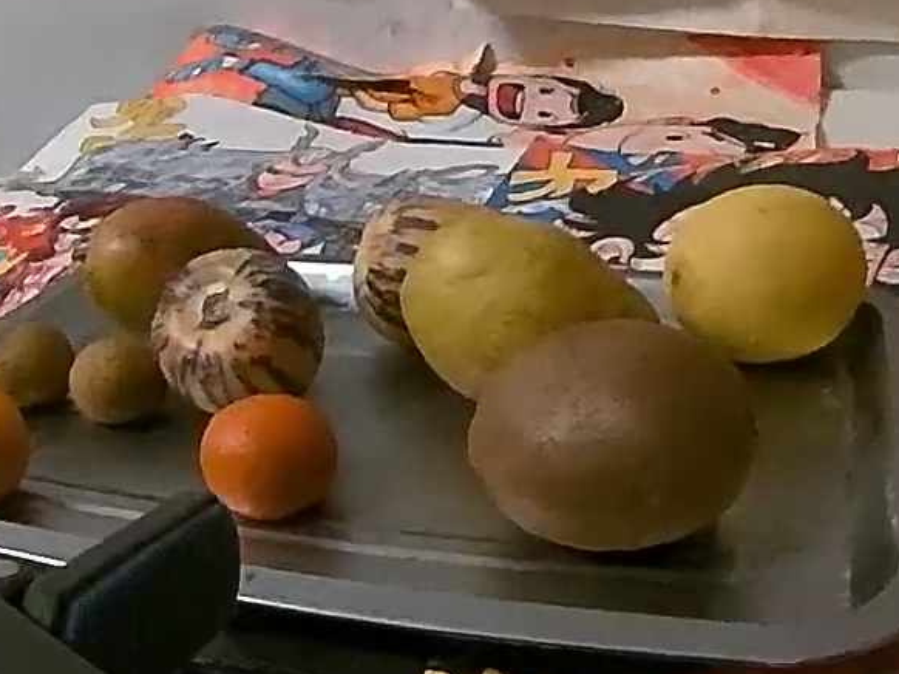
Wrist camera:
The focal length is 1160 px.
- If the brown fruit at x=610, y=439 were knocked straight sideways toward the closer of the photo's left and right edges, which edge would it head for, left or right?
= right
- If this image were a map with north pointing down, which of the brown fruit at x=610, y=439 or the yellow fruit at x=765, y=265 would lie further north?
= the brown fruit
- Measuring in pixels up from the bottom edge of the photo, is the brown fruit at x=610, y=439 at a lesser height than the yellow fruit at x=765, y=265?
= yes
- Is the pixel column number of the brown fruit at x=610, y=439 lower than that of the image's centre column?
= no
